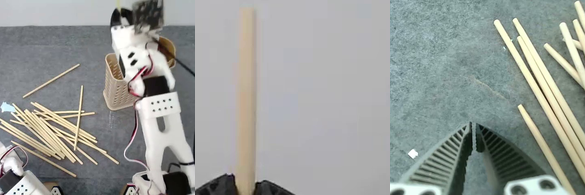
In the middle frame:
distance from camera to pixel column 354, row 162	39 cm
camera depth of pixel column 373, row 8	33 cm
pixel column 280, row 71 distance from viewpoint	36 cm
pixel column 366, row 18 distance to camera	33 cm
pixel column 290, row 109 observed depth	38 cm
